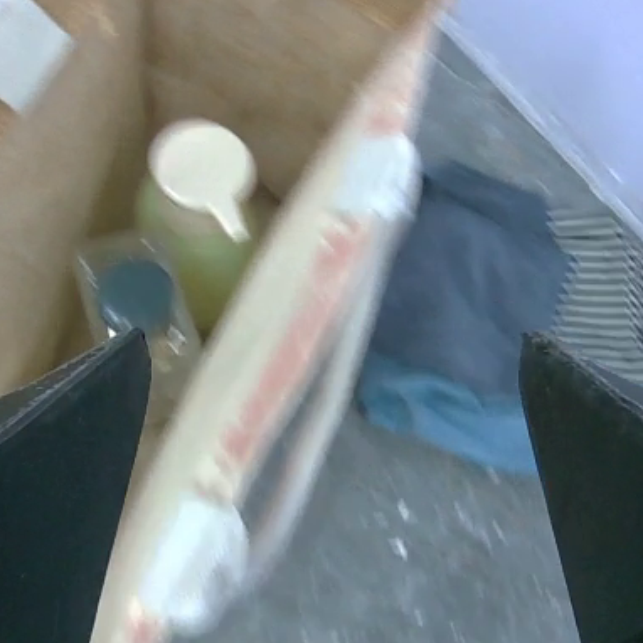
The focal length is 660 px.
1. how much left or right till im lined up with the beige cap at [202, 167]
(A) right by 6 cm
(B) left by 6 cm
(B) left by 6 cm
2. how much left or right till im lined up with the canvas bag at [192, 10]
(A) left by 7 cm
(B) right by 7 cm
(A) left by 7 cm
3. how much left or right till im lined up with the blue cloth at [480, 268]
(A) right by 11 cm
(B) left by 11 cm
(A) right by 11 cm
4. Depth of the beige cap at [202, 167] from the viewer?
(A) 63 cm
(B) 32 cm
(B) 32 cm
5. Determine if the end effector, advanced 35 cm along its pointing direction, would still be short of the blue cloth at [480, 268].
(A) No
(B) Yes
(A) No
